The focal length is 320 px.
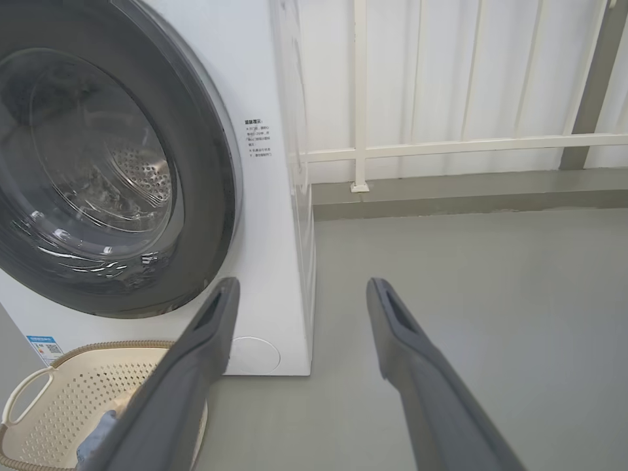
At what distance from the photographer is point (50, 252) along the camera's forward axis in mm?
484

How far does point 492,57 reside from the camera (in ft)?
3.738

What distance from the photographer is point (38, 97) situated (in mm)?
425

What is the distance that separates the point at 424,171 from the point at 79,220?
4.129 feet

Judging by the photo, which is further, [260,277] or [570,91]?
[570,91]

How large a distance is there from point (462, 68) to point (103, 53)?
1.182 meters

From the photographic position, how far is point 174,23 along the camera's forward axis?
34.5 cm

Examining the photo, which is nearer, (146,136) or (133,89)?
(133,89)

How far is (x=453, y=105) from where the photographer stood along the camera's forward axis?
122.2 cm

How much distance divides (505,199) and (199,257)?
1.157 meters

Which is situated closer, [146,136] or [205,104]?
[205,104]

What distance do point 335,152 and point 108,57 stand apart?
983 millimetres

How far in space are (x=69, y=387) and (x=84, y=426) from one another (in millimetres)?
80

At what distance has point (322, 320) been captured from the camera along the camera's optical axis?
0.789m

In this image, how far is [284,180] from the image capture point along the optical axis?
432 mm

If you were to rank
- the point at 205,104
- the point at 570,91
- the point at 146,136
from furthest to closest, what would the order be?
1. the point at 570,91
2. the point at 146,136
3. the point at 205,104

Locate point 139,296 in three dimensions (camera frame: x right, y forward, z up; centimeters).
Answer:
(-27.0, 48.7, -9.5)

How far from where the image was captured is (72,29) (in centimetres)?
32.0

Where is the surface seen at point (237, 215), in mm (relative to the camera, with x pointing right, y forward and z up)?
(-99, 418, 25)

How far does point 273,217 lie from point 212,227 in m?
0.088

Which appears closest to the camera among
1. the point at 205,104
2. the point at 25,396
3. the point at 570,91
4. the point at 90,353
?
the point at 205,104

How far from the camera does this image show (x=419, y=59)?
1134 millimetres

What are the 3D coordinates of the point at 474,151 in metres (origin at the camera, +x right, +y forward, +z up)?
(0.653, 1.361, 0.341)
